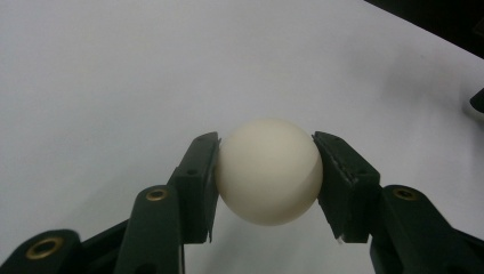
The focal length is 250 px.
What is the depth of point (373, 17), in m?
0.366
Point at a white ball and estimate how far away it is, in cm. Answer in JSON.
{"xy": [268, 170], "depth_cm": 7.0}
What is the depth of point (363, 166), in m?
0.066
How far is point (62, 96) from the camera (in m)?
0.179
